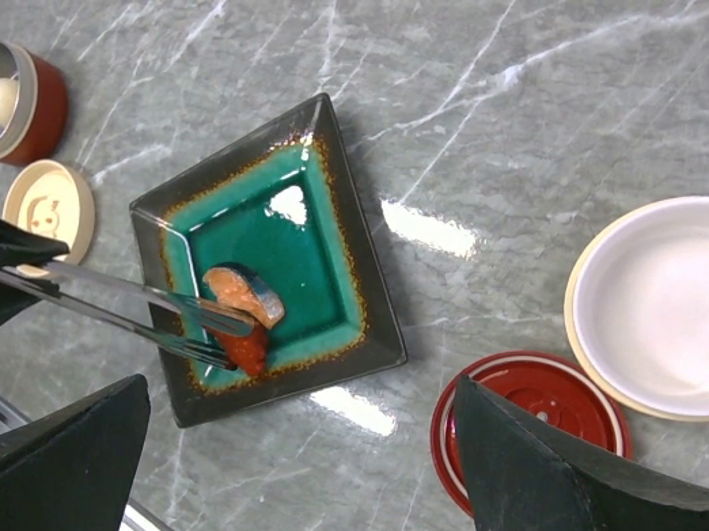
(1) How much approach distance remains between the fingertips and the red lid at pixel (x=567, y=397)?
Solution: It's 9.6 centimeters.
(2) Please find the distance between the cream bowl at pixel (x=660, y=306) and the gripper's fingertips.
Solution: Roughly 25.4 centimeters.
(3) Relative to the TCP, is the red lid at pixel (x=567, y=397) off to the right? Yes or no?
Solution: Yes.
